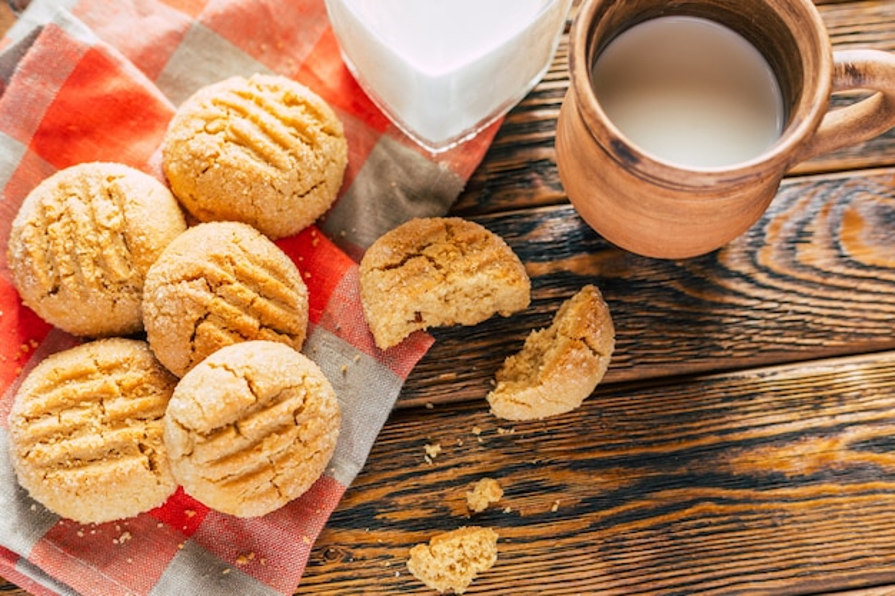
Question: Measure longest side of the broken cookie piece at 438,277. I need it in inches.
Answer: 2.1 in

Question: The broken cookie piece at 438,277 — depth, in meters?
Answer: 0.454 m

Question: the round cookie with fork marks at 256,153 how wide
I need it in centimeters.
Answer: 6.0 cm

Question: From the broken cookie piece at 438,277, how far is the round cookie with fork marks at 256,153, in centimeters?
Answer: 7.2 cm

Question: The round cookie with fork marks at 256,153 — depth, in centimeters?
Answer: 45.4 cm

